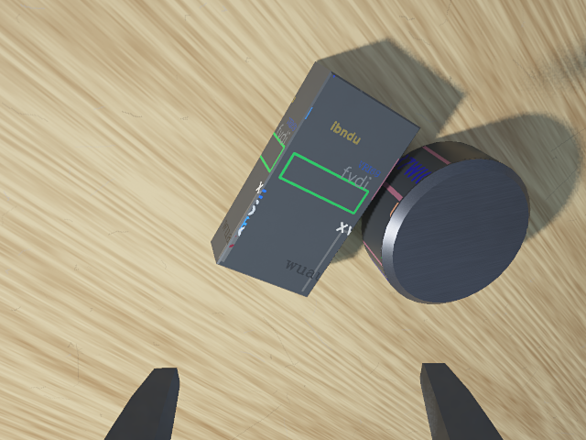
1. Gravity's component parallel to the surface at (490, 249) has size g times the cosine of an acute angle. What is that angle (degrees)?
90 deg
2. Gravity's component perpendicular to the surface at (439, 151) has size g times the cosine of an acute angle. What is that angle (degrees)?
90 deg
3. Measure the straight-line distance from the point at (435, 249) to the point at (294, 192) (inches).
3 inches
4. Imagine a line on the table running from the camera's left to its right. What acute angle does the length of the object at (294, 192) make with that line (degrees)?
58 deg
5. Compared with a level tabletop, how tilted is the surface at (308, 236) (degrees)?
0 deg
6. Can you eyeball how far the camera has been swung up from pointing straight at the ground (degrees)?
31 deg
